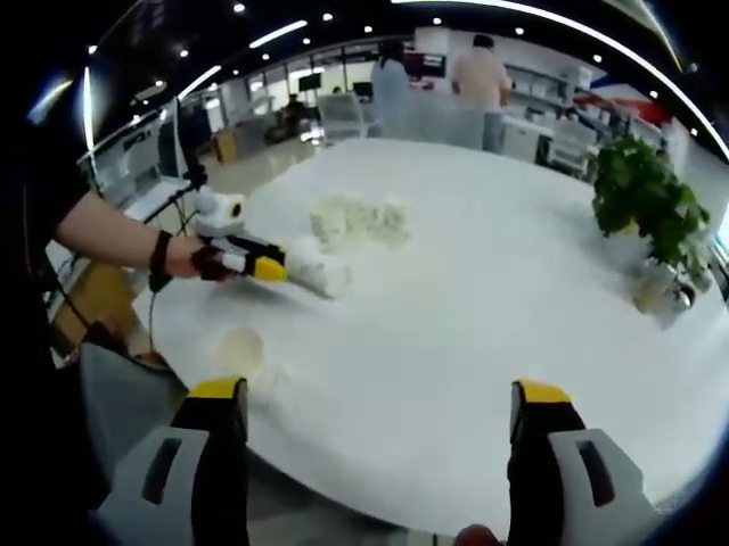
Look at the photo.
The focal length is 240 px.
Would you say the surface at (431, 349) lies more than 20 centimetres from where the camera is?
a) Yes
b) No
a
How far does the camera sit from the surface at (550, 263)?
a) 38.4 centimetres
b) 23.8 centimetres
a
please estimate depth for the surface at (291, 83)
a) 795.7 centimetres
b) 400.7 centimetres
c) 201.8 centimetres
b
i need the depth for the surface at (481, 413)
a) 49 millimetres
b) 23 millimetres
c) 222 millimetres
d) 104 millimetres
c
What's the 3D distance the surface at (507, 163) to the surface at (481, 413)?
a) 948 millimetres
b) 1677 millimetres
a
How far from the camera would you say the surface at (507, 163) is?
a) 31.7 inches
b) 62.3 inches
a
